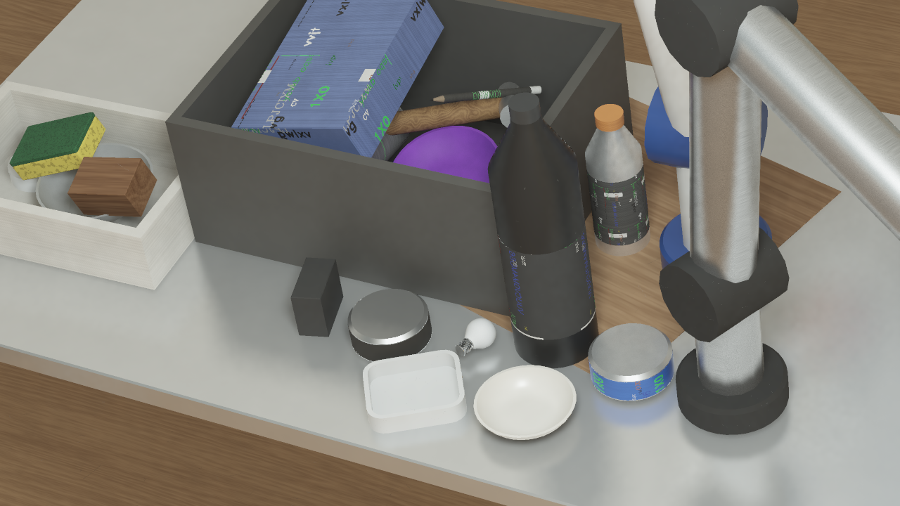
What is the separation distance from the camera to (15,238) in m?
2.90

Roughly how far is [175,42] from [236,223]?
42.6cm

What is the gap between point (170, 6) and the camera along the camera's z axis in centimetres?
325.5

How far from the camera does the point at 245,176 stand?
2789 mm

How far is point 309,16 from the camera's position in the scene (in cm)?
288.3

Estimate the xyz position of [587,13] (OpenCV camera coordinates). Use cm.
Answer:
(23.5, -41.0, 447.5)

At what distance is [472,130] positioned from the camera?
284.8 cm

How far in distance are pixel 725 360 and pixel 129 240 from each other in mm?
680

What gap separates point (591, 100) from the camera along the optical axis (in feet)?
9.15

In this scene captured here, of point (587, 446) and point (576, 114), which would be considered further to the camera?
point (576, 114)

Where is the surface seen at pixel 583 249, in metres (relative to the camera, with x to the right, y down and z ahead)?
(0.133, -0.004, 2.604)

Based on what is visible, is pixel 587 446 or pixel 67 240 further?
pixel 67 240

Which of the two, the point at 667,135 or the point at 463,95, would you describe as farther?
the point at 463,95

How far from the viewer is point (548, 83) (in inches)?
114.56

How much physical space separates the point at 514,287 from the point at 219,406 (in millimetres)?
335

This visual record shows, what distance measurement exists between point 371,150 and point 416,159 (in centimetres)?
11.3

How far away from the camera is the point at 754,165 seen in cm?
237.5
